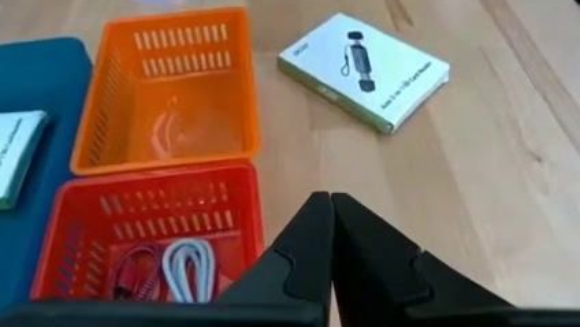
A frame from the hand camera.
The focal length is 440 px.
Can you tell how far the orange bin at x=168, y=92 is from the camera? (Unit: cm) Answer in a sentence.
The depth of the orange bin at x=168, y=92 is 36.8 cm.
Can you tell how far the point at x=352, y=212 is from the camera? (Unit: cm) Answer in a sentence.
The depth of the point at x=352, y=212 is 9.3 cm.
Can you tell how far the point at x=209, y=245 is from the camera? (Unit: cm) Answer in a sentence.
The depth of the point at x=209, y=245 is 27.3 cm.
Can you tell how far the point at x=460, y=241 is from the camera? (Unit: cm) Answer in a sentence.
The depth of the point at x=460, y=241 is 28.1 cm.
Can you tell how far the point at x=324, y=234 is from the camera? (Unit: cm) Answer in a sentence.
The depth of the point at x=324, y=234 is 8.2 cm.
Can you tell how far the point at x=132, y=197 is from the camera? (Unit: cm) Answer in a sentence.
The depth of the point at x=132, y=197 is 25.8 cm.
